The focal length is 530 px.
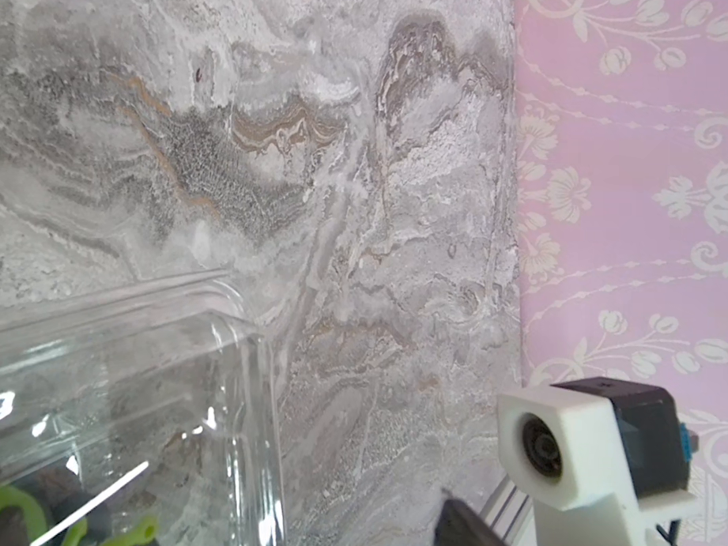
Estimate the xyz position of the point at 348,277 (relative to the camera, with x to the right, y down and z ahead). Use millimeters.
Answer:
(-11, 2, 302)

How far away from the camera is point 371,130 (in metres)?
0.311

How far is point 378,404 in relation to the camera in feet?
1.121

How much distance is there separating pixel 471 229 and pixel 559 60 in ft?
0.741

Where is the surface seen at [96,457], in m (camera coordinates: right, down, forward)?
(-0.092, 0.060, 0.173)

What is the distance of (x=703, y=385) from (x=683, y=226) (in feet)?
0.456

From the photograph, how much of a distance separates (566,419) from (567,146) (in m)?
0.441

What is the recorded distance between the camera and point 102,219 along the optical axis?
16.6cm

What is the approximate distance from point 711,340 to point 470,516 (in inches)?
21.75

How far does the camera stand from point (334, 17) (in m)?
0.271

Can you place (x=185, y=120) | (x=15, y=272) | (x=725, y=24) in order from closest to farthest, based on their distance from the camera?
(x=15, y=272)
(x=185, y=120)
(x=725, y=24)

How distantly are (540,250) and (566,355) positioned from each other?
108 mm

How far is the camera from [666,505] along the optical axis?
0.200 meters

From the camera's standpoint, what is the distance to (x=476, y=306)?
47.0cm

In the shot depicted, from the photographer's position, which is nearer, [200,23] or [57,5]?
[57,5]

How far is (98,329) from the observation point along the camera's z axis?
16.9cm

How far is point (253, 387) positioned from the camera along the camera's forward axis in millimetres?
241

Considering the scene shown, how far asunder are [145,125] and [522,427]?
0.547ft

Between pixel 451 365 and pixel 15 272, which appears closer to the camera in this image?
pixel 15 272

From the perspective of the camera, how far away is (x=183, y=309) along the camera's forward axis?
0.202 m

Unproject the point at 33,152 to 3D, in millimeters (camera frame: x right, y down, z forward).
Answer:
(-100, -34, 142)

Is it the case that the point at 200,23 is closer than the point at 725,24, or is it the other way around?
the point at 200,23

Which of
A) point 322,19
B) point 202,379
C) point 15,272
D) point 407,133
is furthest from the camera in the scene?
point 407,133
